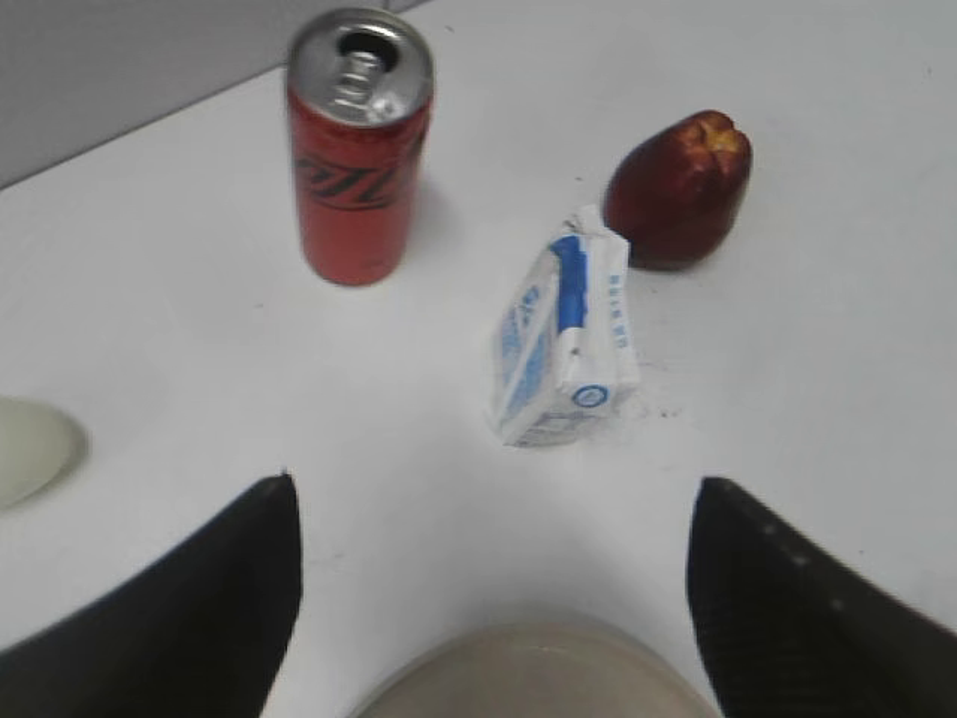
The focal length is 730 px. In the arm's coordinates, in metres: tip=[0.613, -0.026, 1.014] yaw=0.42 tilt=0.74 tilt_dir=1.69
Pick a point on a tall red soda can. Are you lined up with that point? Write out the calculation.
Tall red soda can: pixel (356, 148)
Where the gripper would land if lowered straight down: (353, 575)
Gap right in the picture ≈ -0.020 m
Gap up in the picture ≈ 0.152 m
Picture right, in the arm's axes = (cos(yaw), sin(yaw)) = (cos(0.42), sin(0.42)) = (0.913, 0.408)
Picture up, in the arm's axes = (-sin(yaw), cos(yaw)) = (-0.408, 0.913)
Move = gap right · picture right + gap up · picture up = -0.020 · (0.913, 0.408) + 0.152 · (-0.408, 0.913) = (-0.080, 0.131) m
New position = tip + move = (0.613, -0.026) + (-0.080, 0.131) = (0.533, 0.105) m
Length of the move = √((-0.080)² + 0.131²) = 0.153 m
Lined up (within 0.02 m)? 0.153 ≥ 0.02, so no
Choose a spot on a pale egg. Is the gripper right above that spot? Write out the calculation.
Pale egg: pixel (27, 450)
Where the gripper would land if lowered straight down: (353, 575)
Gap right in the picture ≈ -0.145 m
Gap up in the picture ≈ 0.051 m
Picture right, in the arm's axes = (cos(yaw), sin(yaw)) = (cos(0.42), sin(0.42)) = (0.913, 0.408)
Picture up, in the arm's axes = (-sin(yaw), cos(yaw)) = (-0.408, 0.913)
Move = gap right · picture right + gap up · picture up = -0.145 · (0.913, 0.408) + 0.051 · (-0.408, 0.913) = (-0.153, -0.013) m
New position = tip + move = (0.613, -0.026) + (-0.153, -0.013) = (0.460, -0.039) m
Length of the move = √((-0.153)² + (-0.013)²) = 0.154 m
Lined up (within 0.02 m)? 0.154 ≥ 0.02, so no
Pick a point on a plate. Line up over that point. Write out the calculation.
Plate: pixel (537, 679)
Where the gripper would land if lowered straight down: (353, 575)
Gap right in the picture ≈ 0.079 m
Gap up in the picture ≈ -0.042 m
Picture right, in the arm's axes = (cos(yaw), sin(yaw)) = (cos(0.42), sin(0.42)) = (0.913, 0.408)
Picture up, in the arm's axes = (-sin(yaw), cos(yaw)) = (-0.408, 0.913)
Move = gap right · picture right + gap up · picture up = 0.079 · (0.913, 0.408) + (-0.042) · (-0.408, 0.913) = (0.089, -0.006) m
New position = tip + move = (0.613, -0.026) + (0.089, -0.006) = (0.702, -0.032) m
Length of the move = √(0.089² + (-0.006)²) = 0.089 m
Lined up before the move (within 0.02 m)? 0.089 ≥ 0.02, so no
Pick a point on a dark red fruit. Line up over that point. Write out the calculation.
Dark red fruit: pixel (676, 189)
Where the gripper would land if lowered straight down: (353, 575)
Gap right in the picture ≈ 0.144 m
Gap up in the picture ≈ 0.188 m
Picture right, in the arm's axes = (cos(yaw), sin(yaw)) = (cos(0.42), sin(0.42)) = (0.913, 0.408)
Picture up, in the arm's axes = (-sin(yaw), cos(yaw)) = (-0.408, 0.913)
Move = gap right · picture right + gap up · picture up = 0.144 · (0.913, 0.408) + 0.188 · (-0.408, 0.913) = (0.055, 0.230) m
New position = tip + move = (0.613, -0.026) + (0.055, 0.230) = (0.668, 0.204) m
Length of the move = √(0.055² + 0.230²) = 0.236 m
Lined up before the move (within 0.02 m)? 0.236 ≥ 0.02, so no
